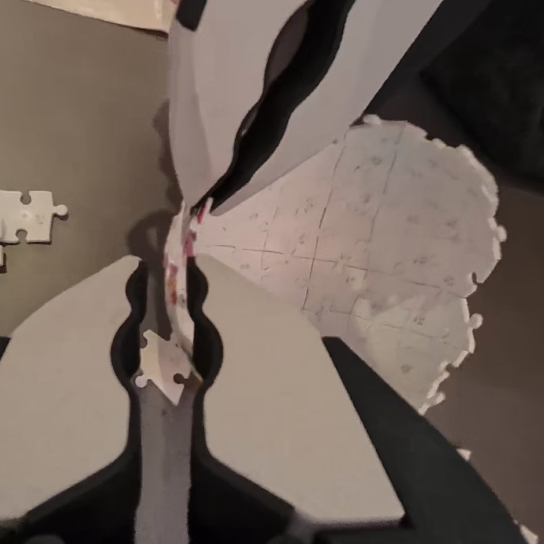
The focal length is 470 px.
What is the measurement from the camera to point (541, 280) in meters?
0.371

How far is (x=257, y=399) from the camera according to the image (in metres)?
0.081

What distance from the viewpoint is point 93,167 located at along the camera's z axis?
0.241 meters

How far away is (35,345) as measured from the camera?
0.083 m

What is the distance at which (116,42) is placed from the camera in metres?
0.270

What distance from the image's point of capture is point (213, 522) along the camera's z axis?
7.2 centimetres

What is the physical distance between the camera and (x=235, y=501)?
6.7 cm

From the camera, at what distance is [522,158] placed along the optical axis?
1.232 feet

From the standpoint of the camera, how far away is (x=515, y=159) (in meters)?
0.376

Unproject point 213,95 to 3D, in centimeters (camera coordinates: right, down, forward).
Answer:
(-1.8, -4.8, 12.9)
